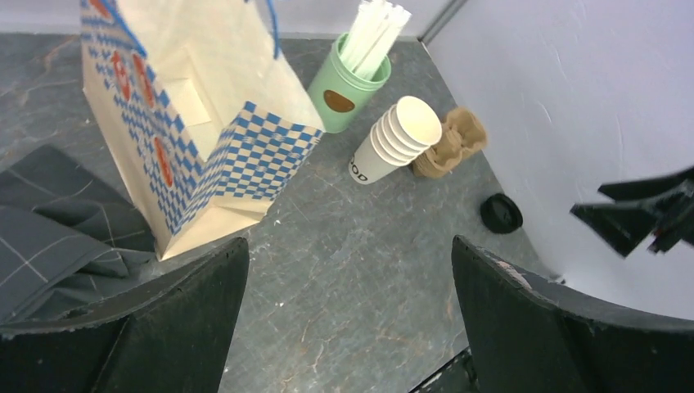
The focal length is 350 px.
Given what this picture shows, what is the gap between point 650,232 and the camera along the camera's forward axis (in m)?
0.385

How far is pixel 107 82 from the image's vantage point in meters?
0.414

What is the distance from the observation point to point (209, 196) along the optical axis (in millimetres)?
425

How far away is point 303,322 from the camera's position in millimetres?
527

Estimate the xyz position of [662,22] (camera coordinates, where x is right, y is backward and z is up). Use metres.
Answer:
(0.545, -0.618, 0.308)

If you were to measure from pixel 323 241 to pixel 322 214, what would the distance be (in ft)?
0.158

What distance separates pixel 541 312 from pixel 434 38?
103.6 centimetres

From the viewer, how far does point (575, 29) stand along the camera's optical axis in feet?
2.363

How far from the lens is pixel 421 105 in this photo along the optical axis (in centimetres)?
55.7

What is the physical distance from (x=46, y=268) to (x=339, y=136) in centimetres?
49.2

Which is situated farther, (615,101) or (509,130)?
(509,130)

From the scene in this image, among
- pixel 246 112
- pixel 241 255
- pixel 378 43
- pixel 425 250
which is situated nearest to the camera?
pixel 241 255

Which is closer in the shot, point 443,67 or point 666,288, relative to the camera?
point 666,288

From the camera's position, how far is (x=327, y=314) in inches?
21.64

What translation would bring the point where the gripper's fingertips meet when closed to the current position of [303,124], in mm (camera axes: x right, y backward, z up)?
(-43, -174, 85)

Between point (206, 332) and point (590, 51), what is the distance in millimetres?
869

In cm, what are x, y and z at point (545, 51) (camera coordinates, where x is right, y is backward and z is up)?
(42.5, -77.3, 32.3)

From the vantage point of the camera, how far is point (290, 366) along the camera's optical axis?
19.51 inches

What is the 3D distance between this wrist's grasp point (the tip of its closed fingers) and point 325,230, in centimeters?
45.9

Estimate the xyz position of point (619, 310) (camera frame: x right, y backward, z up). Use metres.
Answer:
(0.055, -0.072, -0.023)

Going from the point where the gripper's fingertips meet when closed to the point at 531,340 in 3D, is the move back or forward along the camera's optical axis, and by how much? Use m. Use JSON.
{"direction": "back", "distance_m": 0.068}

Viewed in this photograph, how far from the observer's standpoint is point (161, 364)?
80 mm

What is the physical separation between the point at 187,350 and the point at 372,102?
2.415 feet

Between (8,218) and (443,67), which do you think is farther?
(443,67)

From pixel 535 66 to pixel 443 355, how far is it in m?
0.653

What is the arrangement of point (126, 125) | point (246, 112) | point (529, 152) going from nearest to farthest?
1. point (246, 112)
2. point (126, 125)
3. point (529, 152)

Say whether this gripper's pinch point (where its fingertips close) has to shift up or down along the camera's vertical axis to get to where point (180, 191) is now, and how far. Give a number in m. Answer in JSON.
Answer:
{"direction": "up", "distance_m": 0.025}
